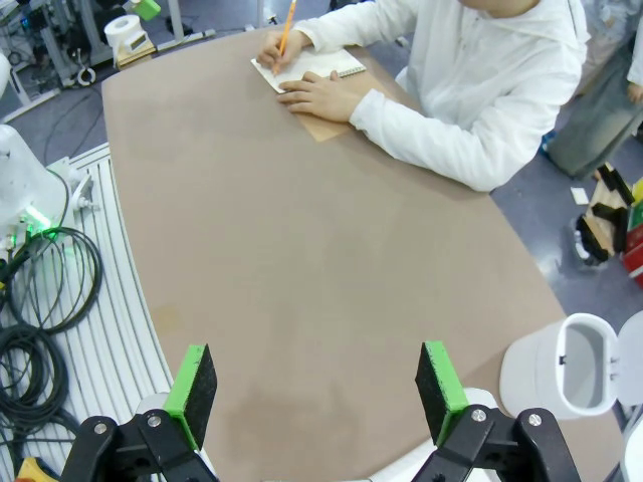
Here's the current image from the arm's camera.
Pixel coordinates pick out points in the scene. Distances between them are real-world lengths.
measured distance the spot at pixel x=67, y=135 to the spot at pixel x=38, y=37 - 83.2 centimeters.
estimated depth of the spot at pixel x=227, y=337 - 46.9 centimeters.
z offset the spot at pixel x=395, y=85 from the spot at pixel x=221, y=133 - 9.9 centimeters.
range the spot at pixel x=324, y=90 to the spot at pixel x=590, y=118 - 188.1 centimeters.
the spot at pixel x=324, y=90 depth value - 62.5 centimeters.
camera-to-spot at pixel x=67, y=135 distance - 165.1 centimeters.
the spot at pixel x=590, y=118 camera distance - 159.5 centimeters.
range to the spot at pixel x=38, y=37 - 154.3 centimeters.
